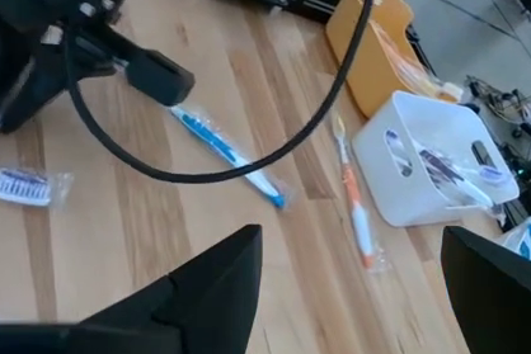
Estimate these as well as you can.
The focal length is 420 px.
If both were the same real size, which would look bigger in the photo: the white toothbrush @ 15,187 or the orange-and-white toothbrush @ 360,218? The white toothbrush.
Right or left: which direction should I push the white toothbrush @ 15,187 to close its gap with the photo's centre line? Right.
If you stood in front of the camera looking at it, would the orange-and-white toothbrush @ 360,218 be on your left? Yes.
Moving at the same steady speed straight from the camera, which could the gripper reach first, the white toothbrush @ 15,187 or the orange-and-white toothbrush @ 360,218? The white toothbrush.
If the picture were rotated 90 degrees clockwise, would the white toothbrush @ 15,187 appear above or below the orange-and-white toothbrush @ 360,218? Above.
